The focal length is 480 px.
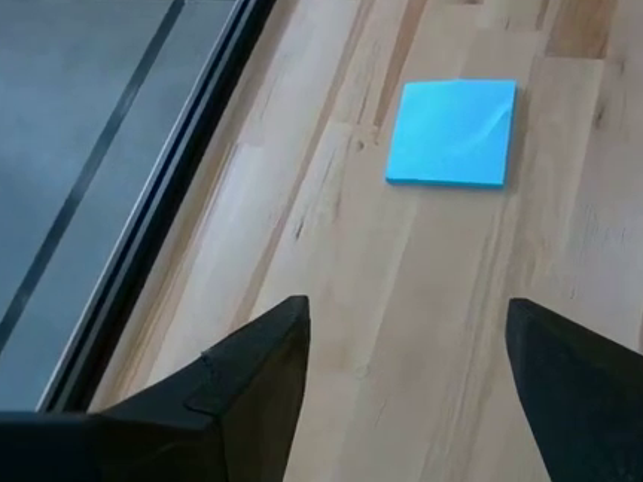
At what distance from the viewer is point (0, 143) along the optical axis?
212.1 cm

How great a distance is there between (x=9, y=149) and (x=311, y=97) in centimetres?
213.8

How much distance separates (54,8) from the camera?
2.393m

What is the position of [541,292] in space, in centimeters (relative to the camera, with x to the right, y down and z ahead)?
(12.1, 2.8, 25.4)

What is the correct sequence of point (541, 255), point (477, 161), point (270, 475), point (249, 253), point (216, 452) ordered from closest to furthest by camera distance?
point (216, 452), point (270, 475), point (541, 255), point (477, 161), point (249, 253)

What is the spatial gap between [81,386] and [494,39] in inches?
14.55

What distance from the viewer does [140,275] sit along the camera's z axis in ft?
1.195

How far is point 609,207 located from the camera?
25.5cm

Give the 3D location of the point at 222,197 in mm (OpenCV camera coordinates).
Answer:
(-72, -33, 368)

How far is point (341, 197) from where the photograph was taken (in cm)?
32.7

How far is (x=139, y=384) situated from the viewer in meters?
0.336

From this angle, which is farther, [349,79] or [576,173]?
[349,79]

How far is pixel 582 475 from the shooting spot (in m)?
0.072

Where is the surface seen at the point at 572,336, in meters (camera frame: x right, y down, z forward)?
(0.044, 0.017, 0.080)

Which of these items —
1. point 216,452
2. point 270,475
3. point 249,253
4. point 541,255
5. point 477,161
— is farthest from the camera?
point 249,253

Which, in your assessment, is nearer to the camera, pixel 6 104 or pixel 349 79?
pixel 349 79

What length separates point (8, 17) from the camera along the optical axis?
2506 mm

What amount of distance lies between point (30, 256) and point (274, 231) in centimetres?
176.4

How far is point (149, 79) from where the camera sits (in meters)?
1.935

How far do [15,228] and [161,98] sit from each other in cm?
71.4

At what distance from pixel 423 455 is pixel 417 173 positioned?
166 mm

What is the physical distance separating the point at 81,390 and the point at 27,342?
1547 mm
